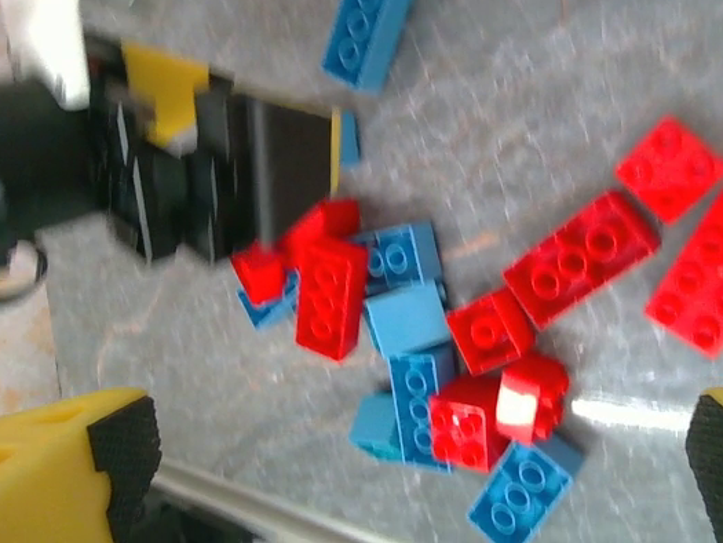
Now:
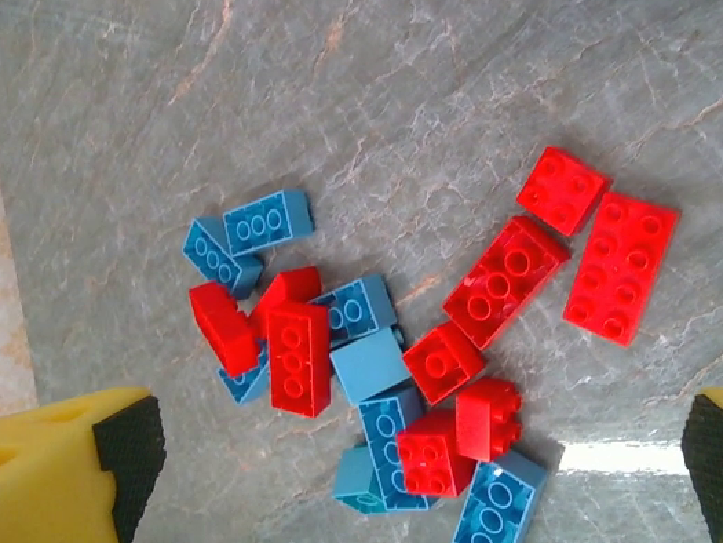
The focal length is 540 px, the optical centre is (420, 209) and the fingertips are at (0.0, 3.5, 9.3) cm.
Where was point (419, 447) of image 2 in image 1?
[454, 417]
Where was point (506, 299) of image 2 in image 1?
[580, 280]
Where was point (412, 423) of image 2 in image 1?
[445, 386]
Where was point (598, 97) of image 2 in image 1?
out of view
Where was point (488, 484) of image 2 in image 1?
[519, 461]
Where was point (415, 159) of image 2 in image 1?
[491, 99]
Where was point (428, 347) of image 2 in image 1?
[478, 314]
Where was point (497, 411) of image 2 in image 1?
[546, 395]
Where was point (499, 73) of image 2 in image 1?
[614, 14]
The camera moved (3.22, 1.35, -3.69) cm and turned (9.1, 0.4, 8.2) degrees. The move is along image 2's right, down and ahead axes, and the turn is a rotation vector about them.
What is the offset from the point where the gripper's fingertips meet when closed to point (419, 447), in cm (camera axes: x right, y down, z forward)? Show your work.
In image 1: (454, 417)
Lens distortion: small
With the camera's turn undone = (454, 417) rotated by (-9.1, -0.4, -8.2) degrees = (491, 515)
Shift in x = 491 - 419 = 72 px
Pixels from centre = 491 - 420 = 71 px
Depth = (focal length * move right - pixels from centre * move ahead) / shift = (540 * 3.22 - 71 * (-3.69)) / 72 = (1738.8 - (-261.99)) / 72 = 2000.79 / 72 = 27.8 cm
Right of the camera = (x - centre x) * depth / focal length = (419 - 420) * 27.8 / 540 = -0.1 cm
Down from the camera = (y - centre y) * depth / focal length = (447 - 209) * 27.8 / 540 = 12.3 cm
Offset = (right, down, depth) - fingertips = (-0.1, 12.3, 27.8) - (0.0, 3.5, 9.3) = (-0.1, 8.8, 18.5) cm
Would the fingertips close on that exact spot? no
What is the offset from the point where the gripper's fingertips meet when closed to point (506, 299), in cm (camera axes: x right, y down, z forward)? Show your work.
In image 1: (580, 280)
Lens distortion: small
With the camera's turn undone = (580, 280) rotated by (-9.1, -0.4, -8.2) degrees = (596, 345)
Shift in x = 596 - 506 = 90 px
Pixels from centre = 596 - 420 = 176 px
Depth = (focal length * move right - pixels from centre * move ahead) / shift = (540 * 3.22 - 176 * (-3.69)) / 90 = (1738.8 - (-649.44)) / 90 = 2388.24 / 90 = 26.5 cm
Right of the camera = (x - centre x) * depth / focal length = (506 - 420) * 26.5 / 540 = 4.2 cm
Down from the camera = (y - centre y) * depth / focal length = (299 - 209) * 26.5 / 540 = 4.4 cm
Offset = (right, down, depth) - fingertips = (4.2, 4.4, 26.5) - (0.0, 3.5, 9.3) = (4.2, 0.9, 17.2) cm
Would the fingertips close on that exact spot? no
